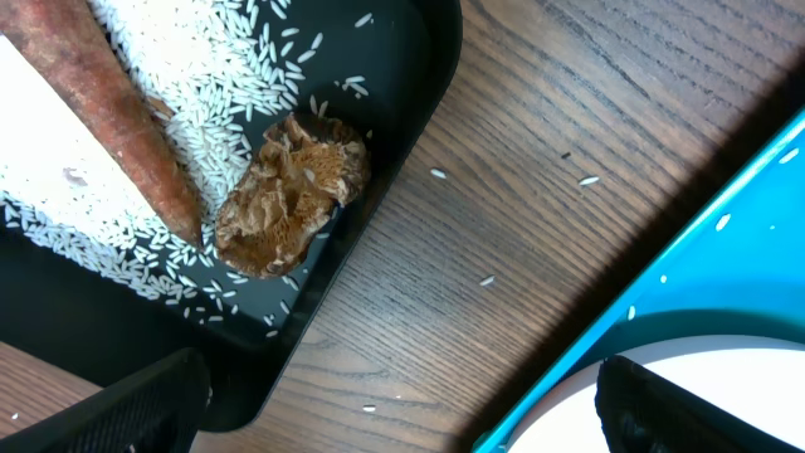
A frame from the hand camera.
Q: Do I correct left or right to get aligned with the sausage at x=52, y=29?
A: My answer: left.
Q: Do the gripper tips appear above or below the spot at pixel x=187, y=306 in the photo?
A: The gripper tips appear below the spot at pixel x=187, y=306 in the photo.
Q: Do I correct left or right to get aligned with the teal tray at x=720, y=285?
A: My answer: right.
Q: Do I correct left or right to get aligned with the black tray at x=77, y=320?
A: My answer: left.
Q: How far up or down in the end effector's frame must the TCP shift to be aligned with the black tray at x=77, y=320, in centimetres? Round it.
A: Move 4 centimetres down.
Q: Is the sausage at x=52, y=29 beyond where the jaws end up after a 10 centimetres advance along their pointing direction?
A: no
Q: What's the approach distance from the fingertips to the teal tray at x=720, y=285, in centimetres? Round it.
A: Roughly 6 centimetres ahead of the tips.
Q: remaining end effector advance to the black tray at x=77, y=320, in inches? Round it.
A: Still 3 inches.
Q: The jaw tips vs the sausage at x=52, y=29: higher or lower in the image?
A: In the image, the jaw tips appear lower than the sausage at x=52, y=29.
